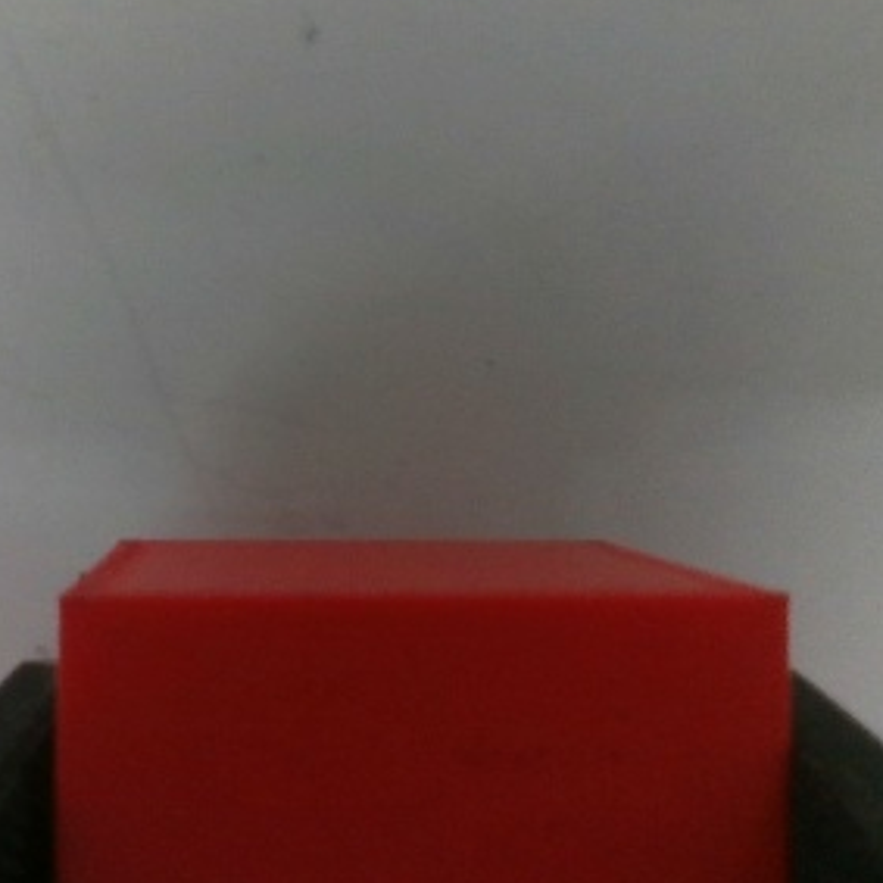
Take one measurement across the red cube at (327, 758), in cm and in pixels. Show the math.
Actual size ≈ 5.2 cm
Endpoints: (57, 758), (787, 758)
Size in pixels = 787 - 57 = 730 px
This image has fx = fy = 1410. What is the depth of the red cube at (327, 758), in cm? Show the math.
Depth = focal length · actual size / size in pixels = 1410 · 5.2 / 730 = 10.0 cm
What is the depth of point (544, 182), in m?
0.157
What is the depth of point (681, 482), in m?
0.155
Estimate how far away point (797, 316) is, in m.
0.158
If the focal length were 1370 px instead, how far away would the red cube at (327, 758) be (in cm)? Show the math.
Depth = focal length · actual size / size in pixels = 1370 · 5.2 / 730 = 9.8 cm
